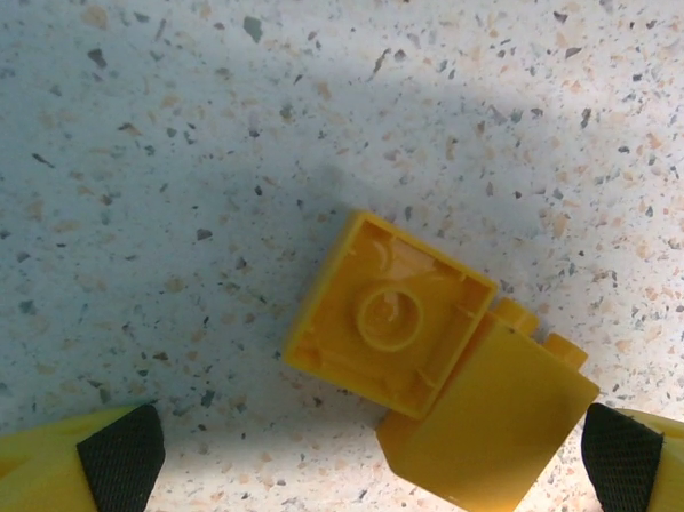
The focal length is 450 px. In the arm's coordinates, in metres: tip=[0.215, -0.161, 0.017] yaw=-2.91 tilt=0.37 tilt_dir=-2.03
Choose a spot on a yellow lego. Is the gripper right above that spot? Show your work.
Yellow lego: pixel (515, 396)
Going straight down, the gripper lands at: (362, 409)
Gap right in the image ≈ 0.029 m
Gap up in the image ≈ 0.008 m
Image right, in the arm's axes = (cos(yaw), sin(yaw)) = (cos(-2.91), sin(-2.91)) = (-0.973, -0.230)
Image up, in the arm's axes = (-sin(yaw), cos(yaw)) = (0.230, -0.973)
Move = gap right × image right + gap up × image up = 0.029 × (-0.973, -0.230) + 0.008 × (0.230, -0.973) = (-0.026, -0.014) m
New position = tip + move = (0.215, -0.161) + (-0.026, -0.014) = (0.189, -0.175) m
Length of the move = √((-0.026)² + (-0.014)²) = 0.030 m
Lined up (within 0.02 m)? 0.030 ≥ 0.02, so no
